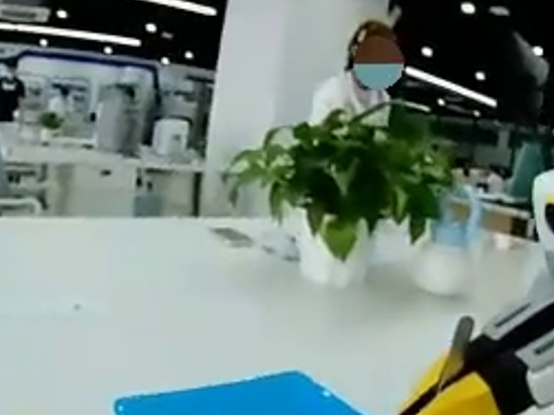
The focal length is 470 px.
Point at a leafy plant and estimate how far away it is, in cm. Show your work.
Pixel: (356, 175)
Opposite edges: (324, 119), (358, 240)
Apparent size = √((358 − 324)² + (240 − 119)²) = 126 px
Physical size ≈ 21.9 cm
Depth = focal length × physical size / apparent size = 470 × 21.9 / 126 = 81.7 cm
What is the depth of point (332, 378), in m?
0.492
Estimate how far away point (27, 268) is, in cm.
65.9
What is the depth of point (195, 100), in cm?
490.4
